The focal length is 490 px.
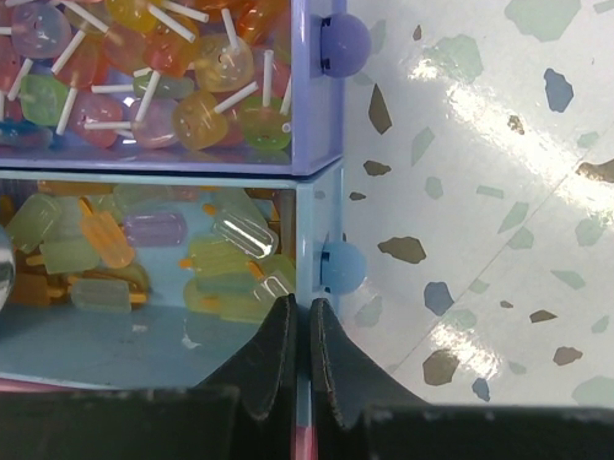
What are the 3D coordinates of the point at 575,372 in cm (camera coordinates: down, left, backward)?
(6.0, -11.3, -19.9)

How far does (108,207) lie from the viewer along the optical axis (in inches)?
8.30

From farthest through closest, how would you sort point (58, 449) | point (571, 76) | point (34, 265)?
point (34, 265) > point (571, 76) > point (58, 449)

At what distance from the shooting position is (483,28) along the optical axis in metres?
0.178

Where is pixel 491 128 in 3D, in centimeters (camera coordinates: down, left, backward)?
(-3.9, -7.0, -18.5)

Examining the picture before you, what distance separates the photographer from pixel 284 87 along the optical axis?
183 millimetres

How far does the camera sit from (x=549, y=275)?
0.192 meters

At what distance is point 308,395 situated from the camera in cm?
13.2

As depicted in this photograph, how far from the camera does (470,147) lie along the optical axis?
18.8cm

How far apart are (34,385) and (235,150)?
110 mm

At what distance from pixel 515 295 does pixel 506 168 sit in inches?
2.06

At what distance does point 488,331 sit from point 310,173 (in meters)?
0.121

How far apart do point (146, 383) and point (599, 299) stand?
0.582 feet

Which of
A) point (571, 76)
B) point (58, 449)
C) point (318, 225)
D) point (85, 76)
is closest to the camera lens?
point (58, 449)

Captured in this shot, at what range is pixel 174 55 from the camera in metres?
0.186

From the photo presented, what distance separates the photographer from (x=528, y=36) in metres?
0.175

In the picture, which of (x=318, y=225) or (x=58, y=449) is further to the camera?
(x=318, y=225)

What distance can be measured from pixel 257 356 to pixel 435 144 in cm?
12.6

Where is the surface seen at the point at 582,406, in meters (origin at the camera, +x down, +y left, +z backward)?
(0.012, -0.019, -0.033)

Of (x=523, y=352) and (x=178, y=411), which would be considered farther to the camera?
(x=523, y=352)

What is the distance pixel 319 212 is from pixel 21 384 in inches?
4.80

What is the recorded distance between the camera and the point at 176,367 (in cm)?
17.6
